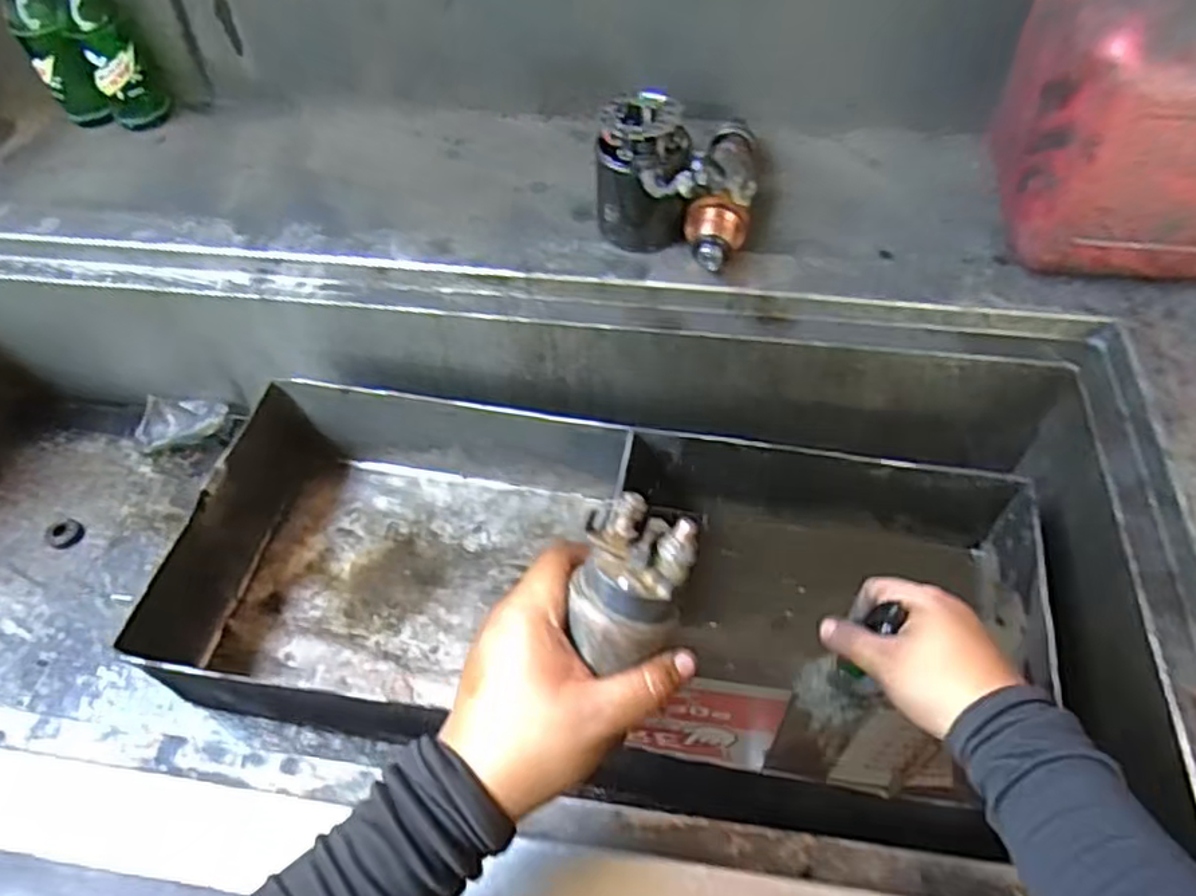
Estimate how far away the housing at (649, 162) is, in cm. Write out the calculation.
Edges: (643, 91), (643, 252)
Physical size ≈ 13.4 cm
Size in the image = 252 - 91 = 161 px
Focal length ≈ 800 px
Depth = focal length · physical size / size in the image = 800 · 13.4 / 161 = 66.6 cm
